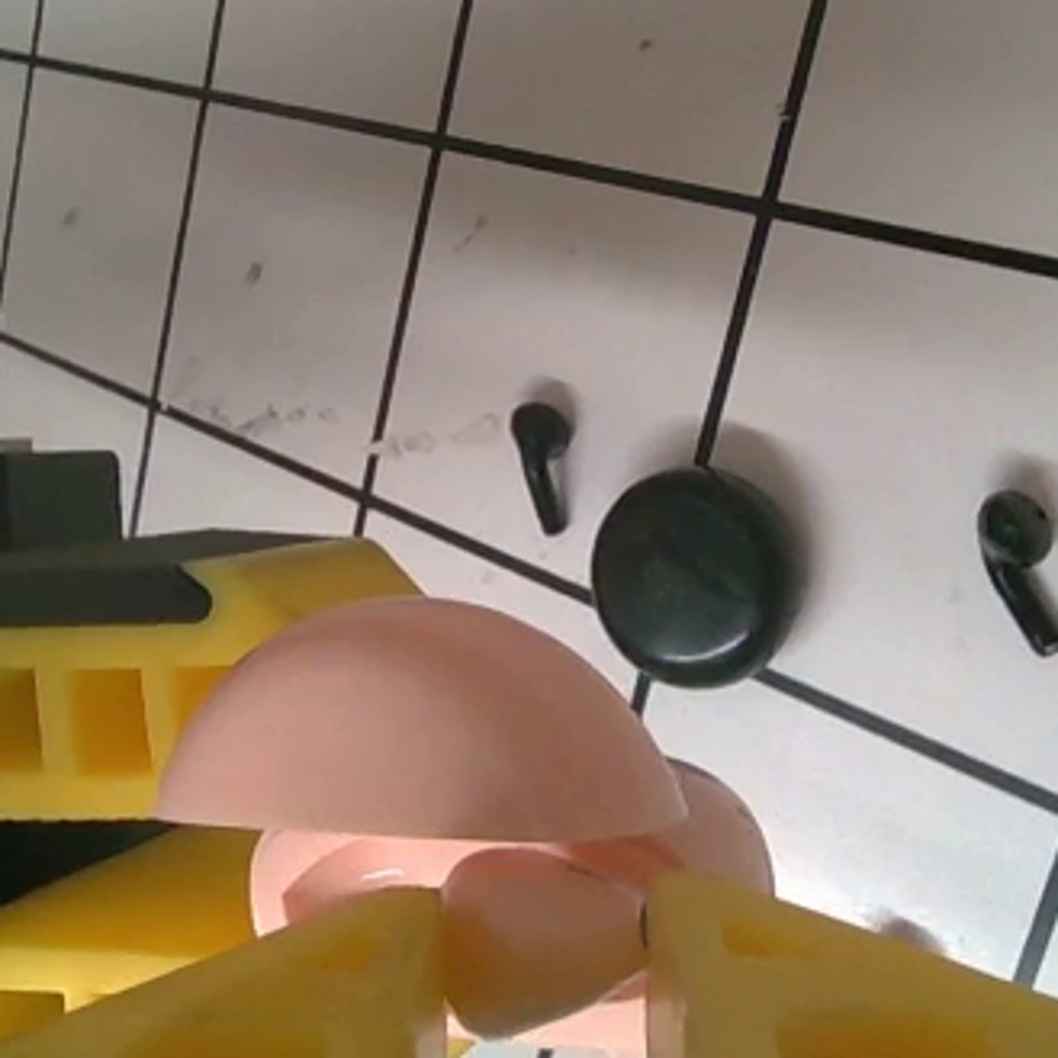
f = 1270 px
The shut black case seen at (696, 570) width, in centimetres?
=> 4.6 centimetres
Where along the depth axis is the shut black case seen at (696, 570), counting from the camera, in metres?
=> 0.276 metres
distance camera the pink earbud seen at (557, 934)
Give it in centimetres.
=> 9.1 centimetres
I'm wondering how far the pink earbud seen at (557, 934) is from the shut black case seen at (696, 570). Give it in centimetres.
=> 18.9 centimetres
